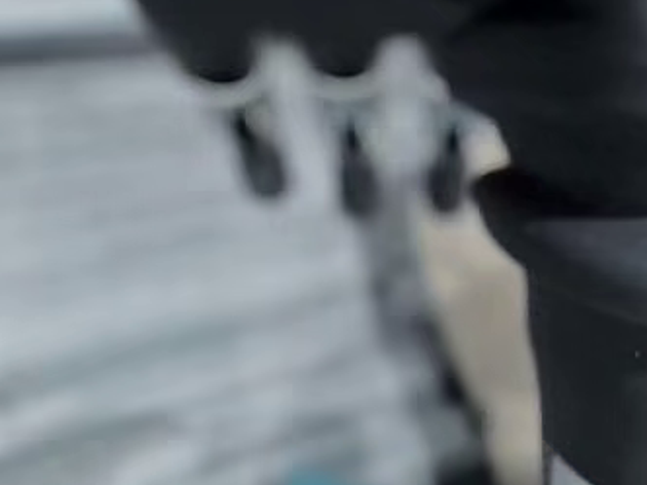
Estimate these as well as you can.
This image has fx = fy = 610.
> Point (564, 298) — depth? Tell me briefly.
Maybe 8.2 cm.
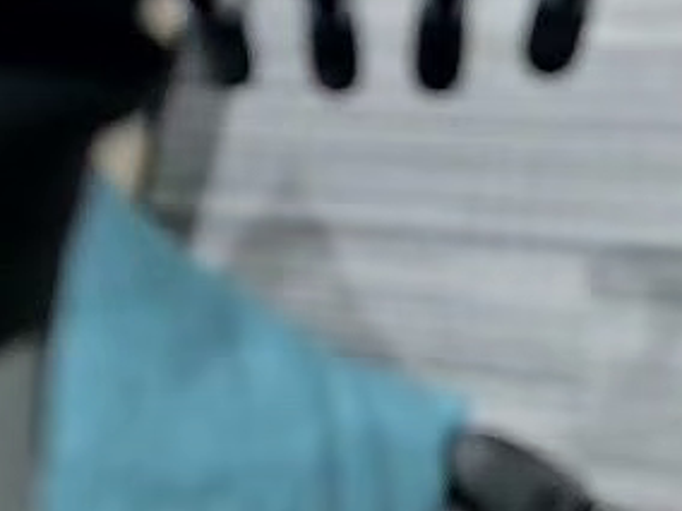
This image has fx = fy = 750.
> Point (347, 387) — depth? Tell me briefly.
Maybe 43.4 cm.
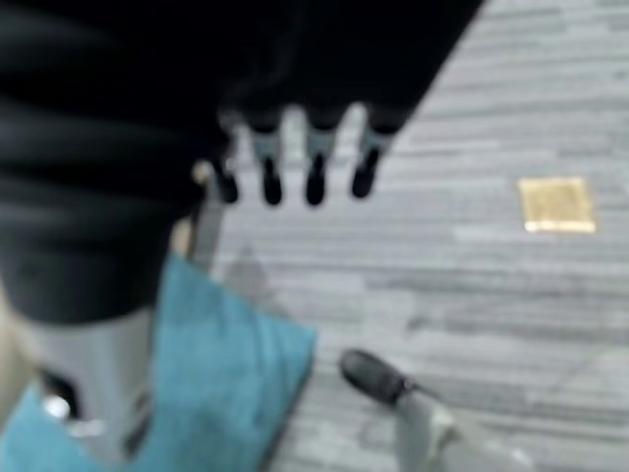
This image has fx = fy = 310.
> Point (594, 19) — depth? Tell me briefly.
Maybe 69.8 cm.
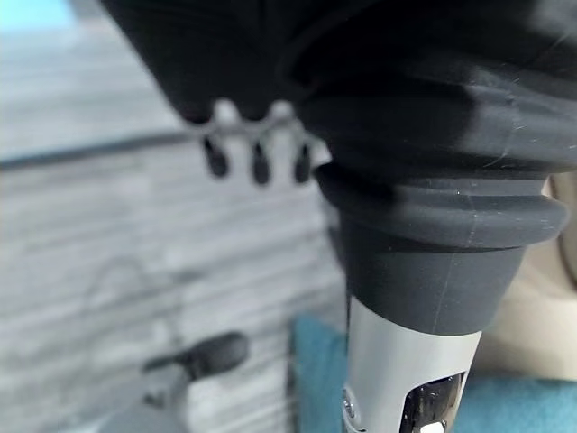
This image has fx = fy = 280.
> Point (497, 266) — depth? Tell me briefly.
Maybe 7.7 cm.
